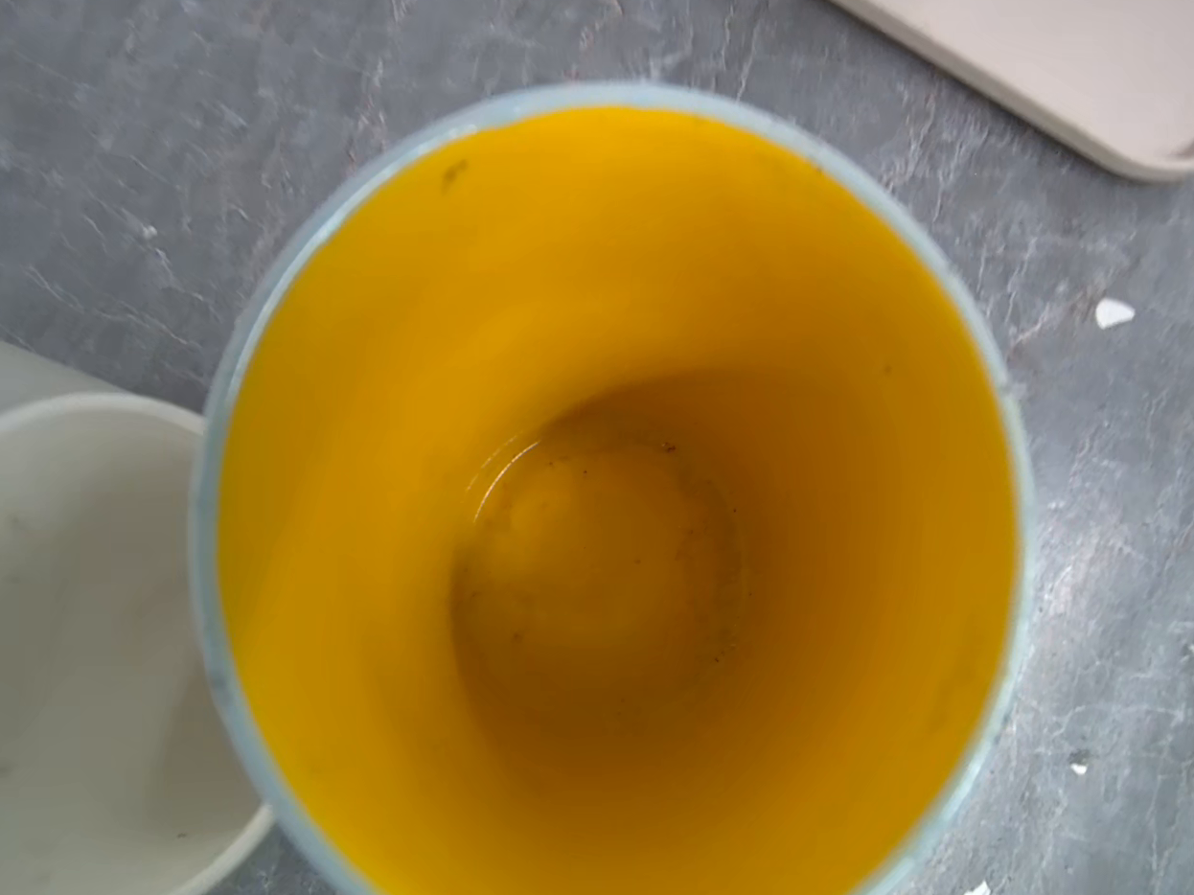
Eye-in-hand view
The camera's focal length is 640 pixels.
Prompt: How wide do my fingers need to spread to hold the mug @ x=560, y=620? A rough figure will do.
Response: 0.09 m

